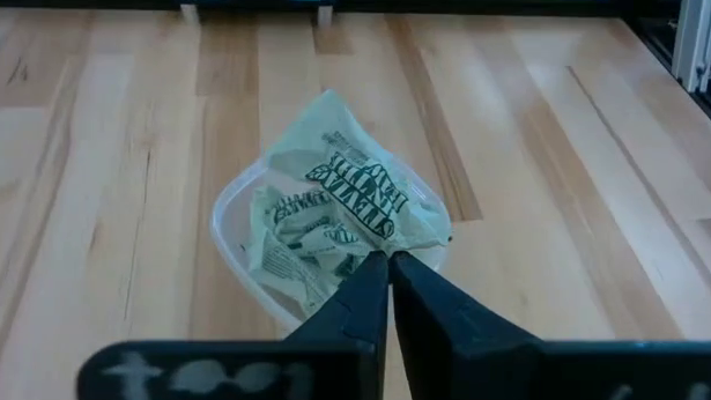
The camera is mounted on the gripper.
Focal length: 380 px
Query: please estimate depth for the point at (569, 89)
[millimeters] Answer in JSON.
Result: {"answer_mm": 307}
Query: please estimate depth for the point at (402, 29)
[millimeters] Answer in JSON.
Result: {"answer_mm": 328}
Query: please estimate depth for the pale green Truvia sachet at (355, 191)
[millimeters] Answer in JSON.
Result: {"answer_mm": 108}
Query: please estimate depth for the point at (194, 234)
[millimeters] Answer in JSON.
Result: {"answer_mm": 203}
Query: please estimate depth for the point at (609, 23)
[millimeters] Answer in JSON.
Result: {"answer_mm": 373}
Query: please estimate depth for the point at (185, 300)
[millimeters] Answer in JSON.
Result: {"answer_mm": 183}
